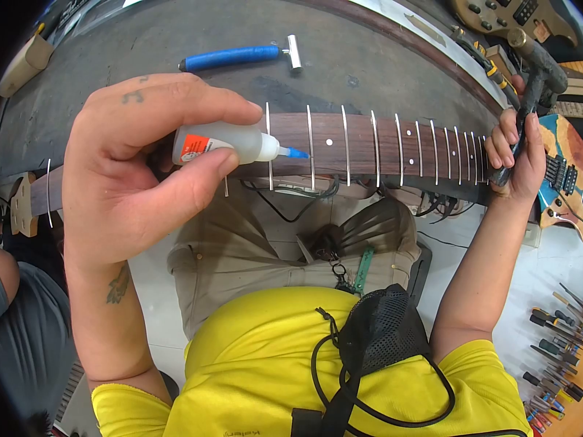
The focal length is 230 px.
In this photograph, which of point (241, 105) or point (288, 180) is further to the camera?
point (288, 180)

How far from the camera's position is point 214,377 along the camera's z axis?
0.606ft

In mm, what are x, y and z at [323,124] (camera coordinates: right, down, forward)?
(24, -76, 167)

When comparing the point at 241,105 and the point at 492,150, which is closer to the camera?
the point at 241,105

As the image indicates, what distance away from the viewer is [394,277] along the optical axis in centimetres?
44.8

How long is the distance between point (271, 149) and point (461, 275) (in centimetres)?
32.6

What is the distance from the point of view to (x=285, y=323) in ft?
0.88

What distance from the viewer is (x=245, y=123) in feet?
0.35

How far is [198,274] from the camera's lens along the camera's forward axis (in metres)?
0.35

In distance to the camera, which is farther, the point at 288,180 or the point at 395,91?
the point at 288,180

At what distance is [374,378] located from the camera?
0.17 meters

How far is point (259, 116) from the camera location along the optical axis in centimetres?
11.0

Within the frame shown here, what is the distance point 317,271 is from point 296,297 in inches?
5.10

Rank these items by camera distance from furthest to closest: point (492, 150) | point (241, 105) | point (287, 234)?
point (287, 234) → point (492, 150) → point (241, 105)

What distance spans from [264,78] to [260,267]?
31.7 cm

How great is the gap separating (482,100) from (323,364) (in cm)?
46.0

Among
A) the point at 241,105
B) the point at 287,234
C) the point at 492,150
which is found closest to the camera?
the point at 241,105

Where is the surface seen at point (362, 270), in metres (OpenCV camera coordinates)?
(0.145, 0.107, 0.436)

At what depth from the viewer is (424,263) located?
0.85m

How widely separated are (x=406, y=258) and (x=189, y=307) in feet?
1.59

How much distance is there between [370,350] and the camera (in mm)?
179

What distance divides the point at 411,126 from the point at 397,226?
35.4cm

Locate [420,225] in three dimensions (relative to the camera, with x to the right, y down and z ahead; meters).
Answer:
(0.532, 0.024, 0.821)
